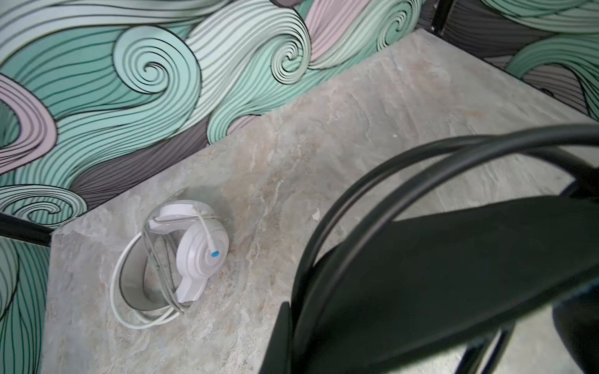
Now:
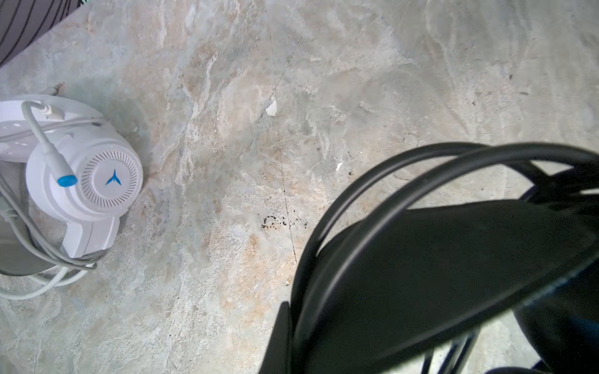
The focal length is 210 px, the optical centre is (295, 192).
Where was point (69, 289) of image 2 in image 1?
[157, 329]
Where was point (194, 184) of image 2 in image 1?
[258, 261]
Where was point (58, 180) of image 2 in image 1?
[212, 253]
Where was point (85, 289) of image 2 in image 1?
[168, 331]
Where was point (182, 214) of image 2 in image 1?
[247, 283]
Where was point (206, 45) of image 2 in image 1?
[278, 173]
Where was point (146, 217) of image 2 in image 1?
[221, 281]
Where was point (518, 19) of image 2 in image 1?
[485, 174]
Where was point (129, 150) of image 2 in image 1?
[226, 234]
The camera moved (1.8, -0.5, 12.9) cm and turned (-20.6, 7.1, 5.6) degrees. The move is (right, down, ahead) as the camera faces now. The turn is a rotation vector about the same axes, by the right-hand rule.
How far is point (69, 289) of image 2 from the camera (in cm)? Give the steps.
Same point in image 1: (157, 329)
Lens distortion: small, but non-square pixels can throw off triangulation
Depth ≈ 27.1 cm
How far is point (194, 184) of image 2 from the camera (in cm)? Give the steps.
Same point in image 1: (258, 261)
Lens distortion: small
Without the rotation = (258, 261) rotated by (20.6, -7.1, -5.6) degrees = (236, 188)
Disparity in x = 236 - 194 = 42 px
Pixels from centre = 236 - 295 = -59 px
Depth = (focal length * move right - pixels from centre * move ahead) / disparity = (210 * 1.8 - (-59) * 12.9) / 42 = (378 - (-761.1)) / 42 = 1139.1 / 42 = 27.1 cm
